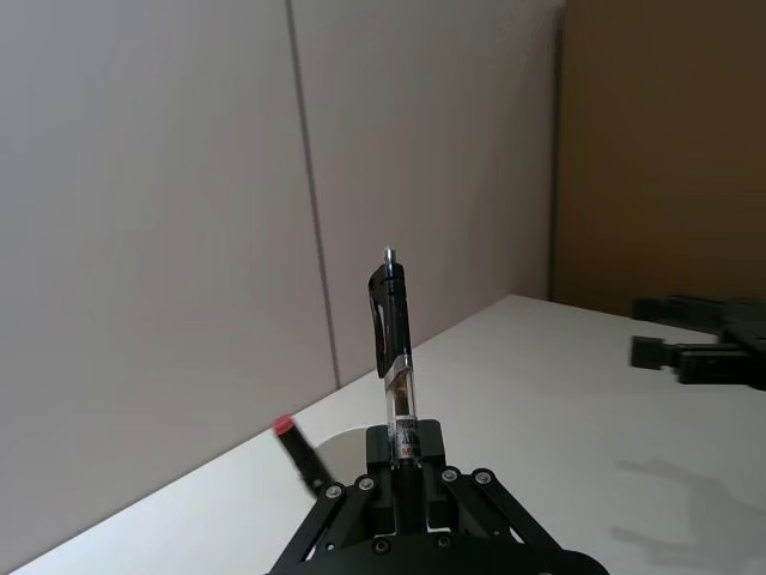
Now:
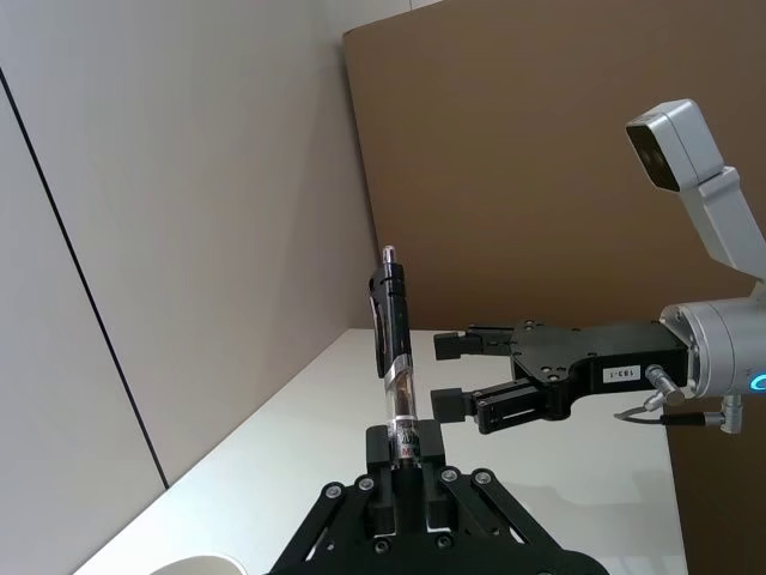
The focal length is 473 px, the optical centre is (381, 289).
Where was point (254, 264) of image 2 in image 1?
[440, 212]
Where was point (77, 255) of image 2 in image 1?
[311, 172]
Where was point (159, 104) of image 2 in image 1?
[395, 51]
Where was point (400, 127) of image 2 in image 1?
[608, 100]
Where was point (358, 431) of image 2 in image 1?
[513, 384]
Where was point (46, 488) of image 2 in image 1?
[257, 355]
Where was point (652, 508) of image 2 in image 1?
out of view
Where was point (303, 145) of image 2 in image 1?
[505, 107]
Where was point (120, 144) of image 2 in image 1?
[359, 82]
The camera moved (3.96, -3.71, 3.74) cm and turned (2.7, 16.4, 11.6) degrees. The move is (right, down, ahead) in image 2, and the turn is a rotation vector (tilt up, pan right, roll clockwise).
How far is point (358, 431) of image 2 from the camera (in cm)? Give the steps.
In image 1: (513, 384)
Lens distortion: small
Without the rotation = (513, 384) rotated by (-2.7, -16.4, -11.6) degrees = (394, 389)
Disparity in y = 389 - 431 = -42 px
Pixels from centre = 389 - 289 = 100 px
Depth = (focal length × move down - pixels from centre × move ahead) / disparity = (473 × (-3.71) - 100 × 3.74) / (-42) = (-1754.83 - 374) / (-42) = -2128.83 / (-42) = 50.7 cm
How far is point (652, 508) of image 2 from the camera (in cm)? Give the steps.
In image 1: out of view, so can't triangulate
Estimated depth ≈ 37.0 cm
